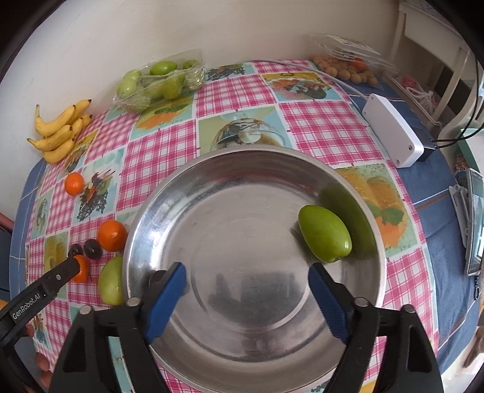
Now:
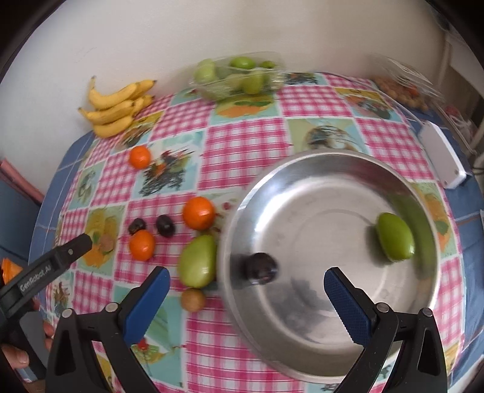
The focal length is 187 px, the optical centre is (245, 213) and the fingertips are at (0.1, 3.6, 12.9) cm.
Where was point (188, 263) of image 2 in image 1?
[104, 284]
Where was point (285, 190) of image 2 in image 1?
[185, 201]
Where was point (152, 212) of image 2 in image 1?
[86, 236]
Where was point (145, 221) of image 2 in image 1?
[81, 245]
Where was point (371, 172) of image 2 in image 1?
[284, 165]
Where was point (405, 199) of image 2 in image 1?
[332, 190]
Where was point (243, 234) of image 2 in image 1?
[142, 253]
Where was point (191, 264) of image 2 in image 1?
[106, 284]
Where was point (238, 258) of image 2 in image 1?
[142, 277]
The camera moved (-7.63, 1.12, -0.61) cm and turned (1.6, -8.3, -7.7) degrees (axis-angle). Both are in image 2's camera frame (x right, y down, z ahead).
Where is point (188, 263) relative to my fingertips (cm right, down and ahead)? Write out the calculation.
Same point in image 1: (104, 284)
Lens distortion: too large to triangulate
Depth by eye ≈ 16.0 cm
Right of the camera ≈ -5.2 cm
Down from the camera ≈ 4.6 cm
Offset = (right, down, depth) - fingertips = (-5.2, 4.6, 16.0) - (0.1, 3.6, 12.9) = (-5.3, 1.0, 3.1) cm
Would the fingertips close on that exact spot? no
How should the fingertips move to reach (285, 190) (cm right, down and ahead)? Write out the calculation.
Same point in image 1: (185, 201)
Lens distortion: small
Corrected for the turn = (185, 201) rotated by (-1.6, 8.3, 7.7) degrees = (215, 201)
Disparity in x = 215 - 285 = -70 px
Pixels from centre = 215 - 245 = -30 px
Depth = (focal length · move right - pixels from centre · move ahead) / disparity = (187 · (-7.63) - (-30) · (-0.61)) / (-70) = (-1426.81 - 18.3) / (-70) = -1445.11 / (-70) = 20.6 cm
Right of the camera ≈ 4.6 cm
Down from the camera ≈ -2.5 cm
Offset = (right, down, depth) - fingertips = (4.6, -2.5, 20.6) - (0.1, 3.6, 12.9) = (4.5, -6.1, 7.7) cm
Would the fingertips close on that exact spot? no
